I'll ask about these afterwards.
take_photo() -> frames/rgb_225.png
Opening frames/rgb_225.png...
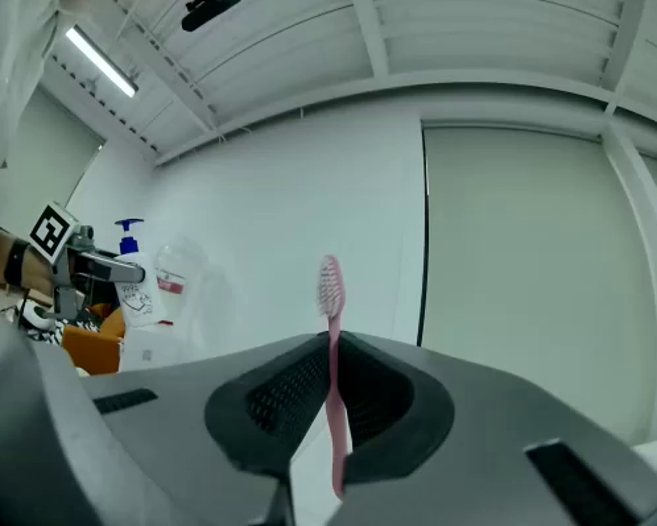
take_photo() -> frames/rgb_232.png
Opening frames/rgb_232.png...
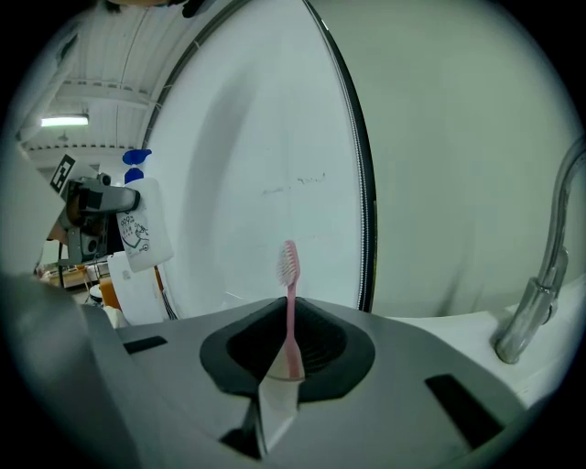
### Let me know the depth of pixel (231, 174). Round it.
28 centimetres

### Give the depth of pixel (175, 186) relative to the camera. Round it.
48 centimetres

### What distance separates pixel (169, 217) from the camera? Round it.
56 centimetres

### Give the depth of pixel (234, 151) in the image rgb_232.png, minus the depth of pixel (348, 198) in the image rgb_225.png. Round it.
-74 centimetres

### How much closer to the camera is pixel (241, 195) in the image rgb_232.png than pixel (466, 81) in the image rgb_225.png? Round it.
56 centimetres

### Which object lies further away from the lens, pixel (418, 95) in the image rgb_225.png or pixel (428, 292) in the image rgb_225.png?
pixel (418, 95) in the image rgb_225.png

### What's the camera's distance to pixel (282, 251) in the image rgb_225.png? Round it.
106 centimetres

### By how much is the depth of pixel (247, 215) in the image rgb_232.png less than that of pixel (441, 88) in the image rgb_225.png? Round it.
76 centimetres

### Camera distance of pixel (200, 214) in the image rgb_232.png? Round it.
37 centimetres

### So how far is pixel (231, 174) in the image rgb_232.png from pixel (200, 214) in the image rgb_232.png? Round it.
19 centimetres

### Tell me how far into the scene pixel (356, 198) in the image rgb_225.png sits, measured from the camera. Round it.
99 centimetres

